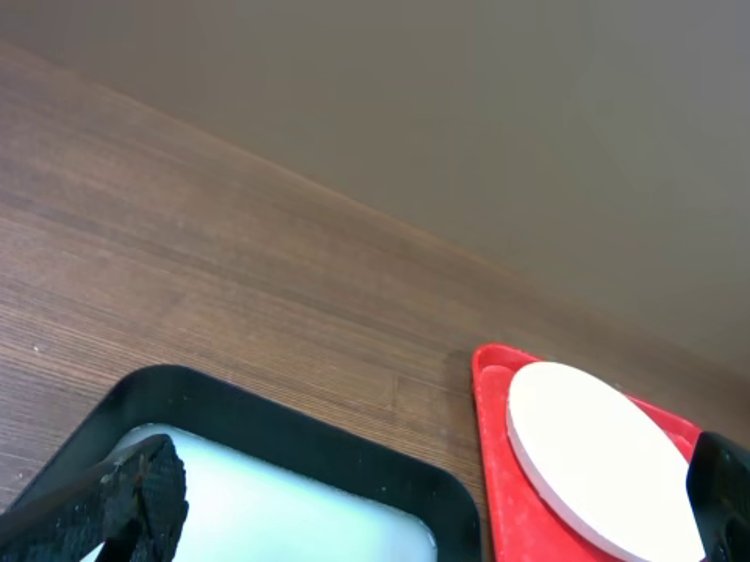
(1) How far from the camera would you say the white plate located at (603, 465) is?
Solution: 407 millimetres
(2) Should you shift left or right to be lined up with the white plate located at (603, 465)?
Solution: right
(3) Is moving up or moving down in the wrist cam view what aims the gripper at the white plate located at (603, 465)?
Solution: down
